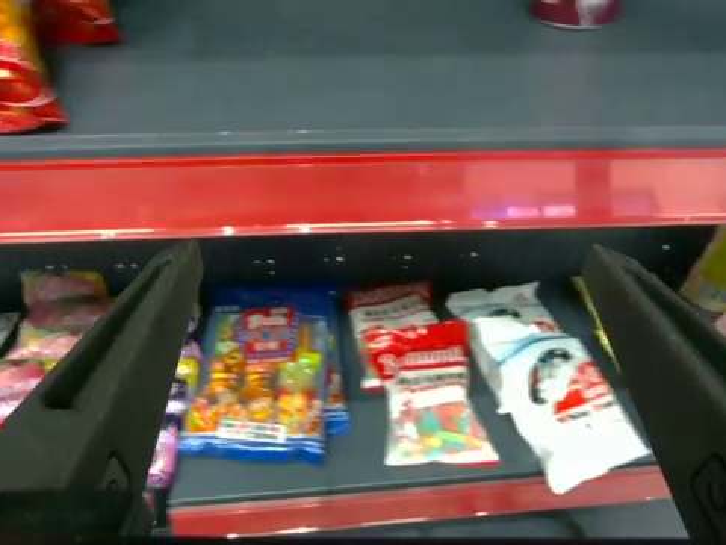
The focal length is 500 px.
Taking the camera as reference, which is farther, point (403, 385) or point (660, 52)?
point (403, 385)

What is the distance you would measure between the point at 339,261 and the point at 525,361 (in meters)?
0.24

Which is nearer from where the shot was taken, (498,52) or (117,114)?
(117,114)

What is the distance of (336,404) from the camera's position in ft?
1.69

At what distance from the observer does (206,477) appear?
18.57 inches

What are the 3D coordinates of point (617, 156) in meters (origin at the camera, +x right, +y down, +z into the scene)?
(0.118, -0.054, 0.233)

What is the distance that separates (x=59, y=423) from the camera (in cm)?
7.3

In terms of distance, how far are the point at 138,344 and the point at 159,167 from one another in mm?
152

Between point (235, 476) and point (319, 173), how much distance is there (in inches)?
14.08

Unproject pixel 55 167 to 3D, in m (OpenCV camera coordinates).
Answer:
(-0.137, -0.047, 0.220)

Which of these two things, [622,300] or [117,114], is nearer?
[622,300]

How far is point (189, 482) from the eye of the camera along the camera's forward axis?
0.47 m

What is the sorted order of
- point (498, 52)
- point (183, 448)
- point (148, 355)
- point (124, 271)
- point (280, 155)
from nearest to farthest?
point (148, 355) → point (280, 155) → point (498, 52) → point (183, 448) → point (124, 271)

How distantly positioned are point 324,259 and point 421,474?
26.5 centimetres

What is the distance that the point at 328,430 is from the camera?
50.5 centimetres

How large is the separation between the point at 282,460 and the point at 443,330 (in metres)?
0.22

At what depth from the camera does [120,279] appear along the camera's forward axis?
61.2cm

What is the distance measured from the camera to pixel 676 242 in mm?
635

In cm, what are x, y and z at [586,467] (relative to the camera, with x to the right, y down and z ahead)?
(21.0, 18.3, 46.7)

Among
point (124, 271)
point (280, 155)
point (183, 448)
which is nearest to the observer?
point (280, 155)

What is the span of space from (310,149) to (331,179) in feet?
0.05

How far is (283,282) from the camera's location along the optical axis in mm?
618

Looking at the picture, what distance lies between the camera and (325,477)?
473mm
